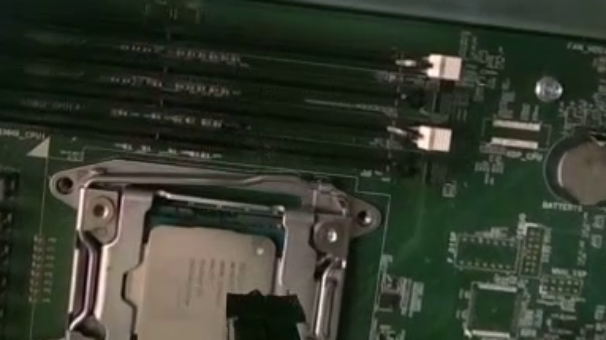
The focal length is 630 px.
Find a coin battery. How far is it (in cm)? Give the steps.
Pixel: (586, 166)
Opposite edges: (589, 141), (589, 204)
Apparent size = 204 - 141 = 63 px
True size ~ 2.0 cm
Depth = focal length * true size / apparent size = 630 * 2.0 / 63 = 20.0 cm
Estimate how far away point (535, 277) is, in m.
0.201
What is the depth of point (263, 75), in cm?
19.3
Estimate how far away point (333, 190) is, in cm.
19.4
